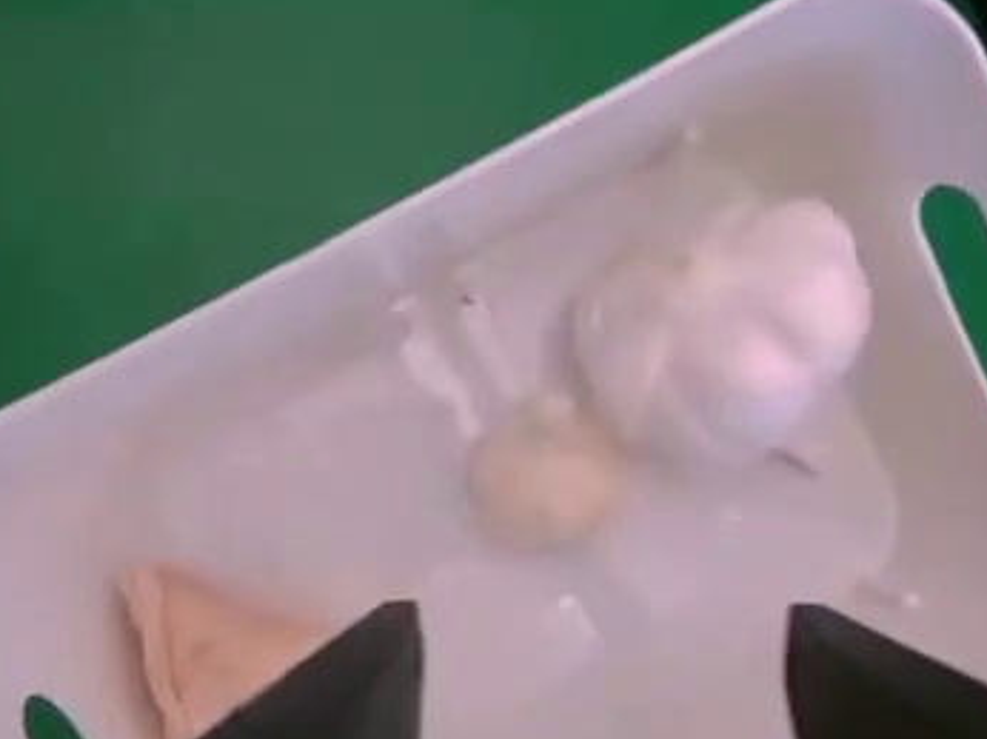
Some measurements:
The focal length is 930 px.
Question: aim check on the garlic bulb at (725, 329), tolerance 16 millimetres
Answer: no

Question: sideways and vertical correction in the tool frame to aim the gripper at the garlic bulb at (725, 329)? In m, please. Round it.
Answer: You'd move 0.03 metres right and 0.02 metres up.

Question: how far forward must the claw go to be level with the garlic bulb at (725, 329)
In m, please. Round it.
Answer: It's 0.08 metres.

